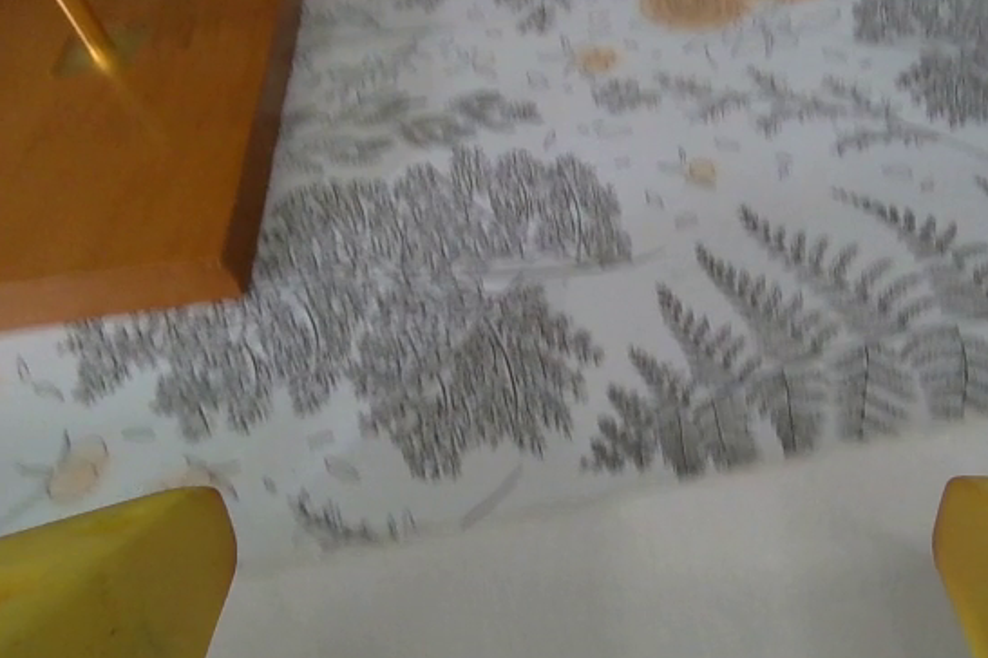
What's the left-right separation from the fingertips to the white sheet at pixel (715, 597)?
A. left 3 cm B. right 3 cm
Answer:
B
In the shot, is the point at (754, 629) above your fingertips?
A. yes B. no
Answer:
B
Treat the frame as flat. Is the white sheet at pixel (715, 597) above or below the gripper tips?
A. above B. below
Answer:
B
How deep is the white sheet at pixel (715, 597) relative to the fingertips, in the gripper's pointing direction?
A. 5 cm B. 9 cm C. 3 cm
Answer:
C
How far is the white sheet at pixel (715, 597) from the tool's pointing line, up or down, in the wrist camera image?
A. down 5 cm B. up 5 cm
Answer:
A
